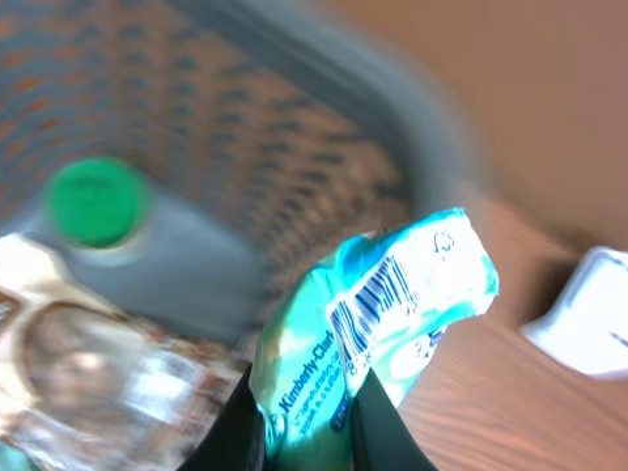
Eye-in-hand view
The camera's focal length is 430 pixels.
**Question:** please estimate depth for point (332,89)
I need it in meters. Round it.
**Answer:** 0.22 meters.

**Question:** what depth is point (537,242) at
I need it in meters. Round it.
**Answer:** 0.57 meters.

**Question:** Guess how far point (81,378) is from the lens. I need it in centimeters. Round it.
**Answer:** 32 centimeters.

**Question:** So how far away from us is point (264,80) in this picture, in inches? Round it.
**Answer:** 9 inches.

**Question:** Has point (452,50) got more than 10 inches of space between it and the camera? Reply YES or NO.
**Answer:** YES.

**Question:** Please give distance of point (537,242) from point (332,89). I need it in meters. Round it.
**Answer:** 0.45 meters.

